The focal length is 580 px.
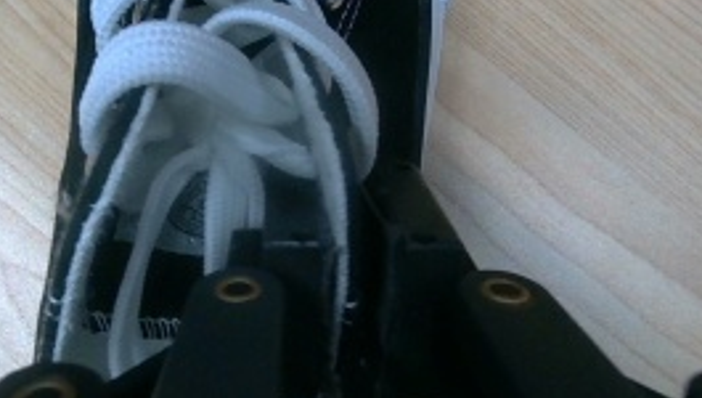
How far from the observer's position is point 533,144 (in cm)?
16.6

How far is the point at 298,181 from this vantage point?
9.5 centimetres

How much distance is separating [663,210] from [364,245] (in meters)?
0.115

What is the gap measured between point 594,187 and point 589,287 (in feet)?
0.090

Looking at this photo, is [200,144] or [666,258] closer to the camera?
[200,144]

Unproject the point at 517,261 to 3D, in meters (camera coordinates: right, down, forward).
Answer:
(0.043, 0.016, 0.160)

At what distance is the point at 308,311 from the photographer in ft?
0.262

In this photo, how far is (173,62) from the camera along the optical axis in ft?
0.268

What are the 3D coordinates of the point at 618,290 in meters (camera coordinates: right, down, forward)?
(0.070, 0.024, 0.163)

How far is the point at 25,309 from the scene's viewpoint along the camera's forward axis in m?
0.138

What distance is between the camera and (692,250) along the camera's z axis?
16.8 centimetres

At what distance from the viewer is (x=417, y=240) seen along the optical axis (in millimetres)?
81

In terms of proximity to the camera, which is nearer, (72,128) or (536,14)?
(72,128)

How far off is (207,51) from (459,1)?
10.6 cm

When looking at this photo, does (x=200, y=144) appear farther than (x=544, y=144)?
No

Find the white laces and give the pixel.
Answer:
(223,83)

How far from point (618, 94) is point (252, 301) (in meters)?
0.140

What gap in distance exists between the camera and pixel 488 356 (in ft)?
0.215
